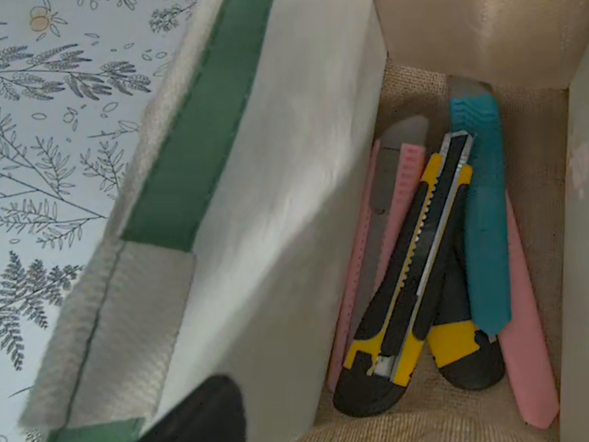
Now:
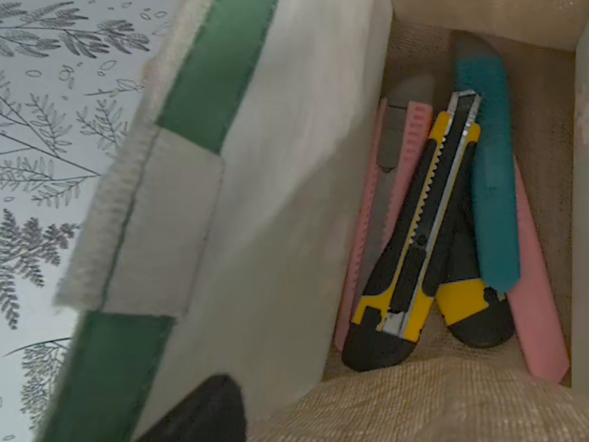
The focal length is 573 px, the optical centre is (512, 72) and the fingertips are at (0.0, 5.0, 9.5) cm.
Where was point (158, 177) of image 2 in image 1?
[123, 288]
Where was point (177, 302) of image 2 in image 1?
[146, 402]
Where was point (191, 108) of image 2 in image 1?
[157, 215]
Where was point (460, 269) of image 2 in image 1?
[451, 311]
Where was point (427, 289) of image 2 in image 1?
[418, 332]
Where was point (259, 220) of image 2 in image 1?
[236, 297]
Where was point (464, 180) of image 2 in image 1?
[456, 221]
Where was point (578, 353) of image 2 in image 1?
[566, 398]
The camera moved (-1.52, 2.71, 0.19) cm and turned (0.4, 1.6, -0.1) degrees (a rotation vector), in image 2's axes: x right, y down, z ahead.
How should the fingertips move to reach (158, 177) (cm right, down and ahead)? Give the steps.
Match in image 1: (123, 288)
Lens distortion: small
Without the rotation = (123, 288) rotated by (-0.4, -1.6, 0.1) degrees = (98, 296)
Disparity in y = 296 − 177 = 119 px
Pixels from centre = 296 − 72 = 224 px
Depth = (focal length × move down − pixels from centre × move ahead) ÷ disparity = (573 × 2.71 − 224 × 0.19) ÷ 119 = (1552.83 − 42.56) ÷ 119 = 1510.27 ÷ 119 = 12.7 cm
Right of the camera = (x − centre x) × depth ÷ focal length = (158 − 512) × 12.7 ÷ 573 = -7.8 cm
Down from the camera = (y − centre y) × depth ÷ focal length = (177 − 72) × 12.7 ÷ 573 = 2.3 cm
From the fingertips = (right, down, depth) − fingertips = (-7.8, 2.3, 12.7) − (0.0, 5.0, 9.5) = (-7.8, -2.7, 3.2) cm
If I closed now, would that point be between the fingertips? no
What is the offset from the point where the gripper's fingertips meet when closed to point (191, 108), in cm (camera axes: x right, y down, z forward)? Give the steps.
Match in image 1: (157, 215)
Lens distortion: small
Without the rotation = (157, 215) rotated by (-0.4, -1.6, 0.1) degrees = (134, 221)
Disparity in y = 221 − 108 = 113 px
Pixels from centre = 221 − 72 = 149 px
Depth = (focal length × move down − pixels from centre × move ahead) ÷ disparity = (573 × 2.71 − 149 × 0.19) ÷ 113 = (1552.83 − 28.31) ÷ 113 = 1524.52 ÷ 113 = 13.5 cm
Right of the camera = (x − centre x) × depth ÷ focal length = (191 − 512) × 13.5 ÷ 573 = -7.6 cm
Down from the camera = (y − centre y) × depth ÷ focal length = (108 − 72) × 13.5 ÷ 573 = 0.8 cm
From the fingertips = (right, down, depth) − fingertips = (-7.6, 0.8, 13.5) − (0.0, 5.0, 9.5) = (-7.6, -4.2, 4.0) cm
If I closed now, would that point be between the fingertips? no
